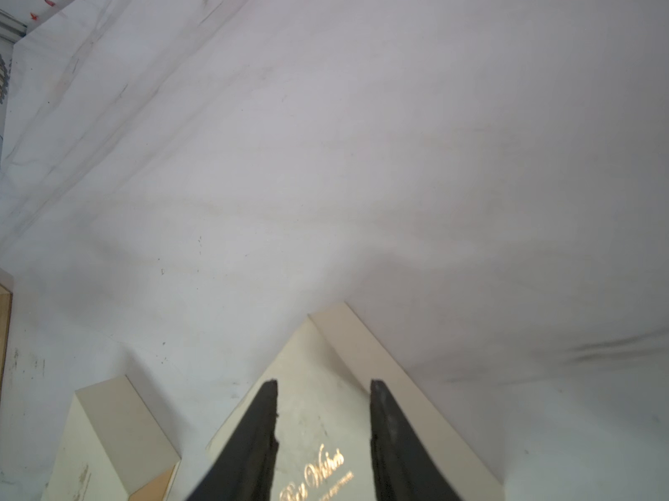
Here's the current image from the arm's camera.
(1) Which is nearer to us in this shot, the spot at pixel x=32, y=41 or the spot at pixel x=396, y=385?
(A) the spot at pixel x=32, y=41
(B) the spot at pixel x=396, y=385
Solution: (B)
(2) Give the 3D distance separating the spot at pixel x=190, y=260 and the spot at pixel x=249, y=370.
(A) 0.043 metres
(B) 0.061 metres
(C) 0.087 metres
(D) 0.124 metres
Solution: (C)
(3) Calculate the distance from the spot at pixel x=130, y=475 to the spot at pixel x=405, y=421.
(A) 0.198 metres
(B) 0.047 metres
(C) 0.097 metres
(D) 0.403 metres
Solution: (A)
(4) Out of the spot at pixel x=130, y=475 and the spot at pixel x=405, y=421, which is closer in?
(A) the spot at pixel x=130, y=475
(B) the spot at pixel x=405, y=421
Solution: (B)
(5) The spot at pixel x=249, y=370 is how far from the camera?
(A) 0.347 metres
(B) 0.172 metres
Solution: (B)
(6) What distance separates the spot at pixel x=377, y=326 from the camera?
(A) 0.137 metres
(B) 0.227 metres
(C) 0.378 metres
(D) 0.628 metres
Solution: (A)
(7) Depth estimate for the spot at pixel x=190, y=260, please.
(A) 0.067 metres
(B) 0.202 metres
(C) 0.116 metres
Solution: (B)
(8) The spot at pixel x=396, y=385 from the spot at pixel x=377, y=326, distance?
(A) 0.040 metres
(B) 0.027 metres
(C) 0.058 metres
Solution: (B)
